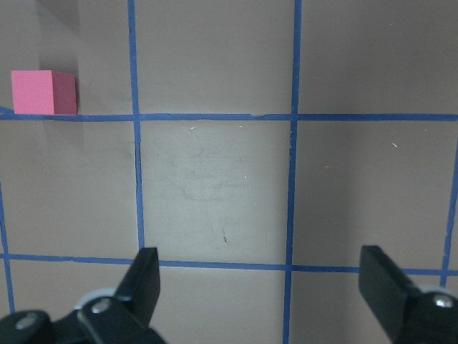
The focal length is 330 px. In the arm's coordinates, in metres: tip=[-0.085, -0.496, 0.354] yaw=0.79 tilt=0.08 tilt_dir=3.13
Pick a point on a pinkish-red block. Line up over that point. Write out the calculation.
Pinkish-red block: pixel (41, 92)
Spot straight below the gripper: (261, 161)
Offset right in the image: about -0.300 m
Offset up in the image: about 0.105 m
Image right, in the arm's axes = (cos(yaw), sin(yaw)) = (cos(0.79), sin(0.79)) = (0.704, 0.710)
Image up, in the arm's axes = (-sin(yaw), cos(yaw)) = (-0.710, 0.704)
Move = offset right * image right + offset up * image up = -0.300 * (0.704, 0.710) + 0.105 * (-0.710, 0.704) = (-0.286, -0.139) m
Goal = tip + move = (-0.085, -0.496) + (-0.286, -0.139) = (-0.371, -0.635) m
Distance to move = sqrt((-0.286)^2 + (-0.139)^2) = 0.318 m
Already lined up (within 0.02 m)? 0.318 >= 0.02, so no
